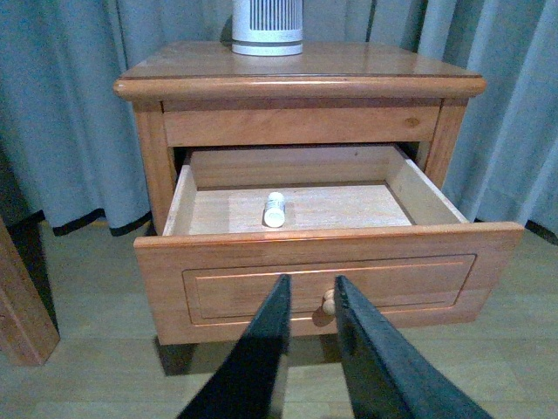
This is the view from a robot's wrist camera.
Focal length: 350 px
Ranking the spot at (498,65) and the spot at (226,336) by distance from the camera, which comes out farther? the spot at (498,65)
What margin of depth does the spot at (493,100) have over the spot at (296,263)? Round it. 54 centimetres
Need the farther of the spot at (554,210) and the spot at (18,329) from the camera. the spot at (554,210)
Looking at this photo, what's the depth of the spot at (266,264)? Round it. 31 centimetres
